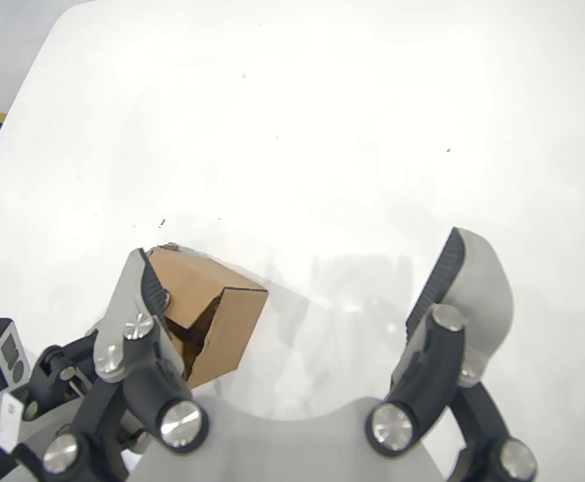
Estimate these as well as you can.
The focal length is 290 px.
1. What is the distance between the camera and pixel <234, 414> (cm)?
5.9 cm
2. Work out how far pixel <292, 209> is from the camera's viewpoint. I need it in cm.
29.0 cm
3. What distance is pixel <88, 113> from the camera at (cm)?
42.7 cm
4. For my depth test, please say which of pixel <372, 120> and pixel <4, 138> is the farther object.
pixel <4, 138>
5. Is pixel <158, 80> at less than 70 cm from the camera?
yes
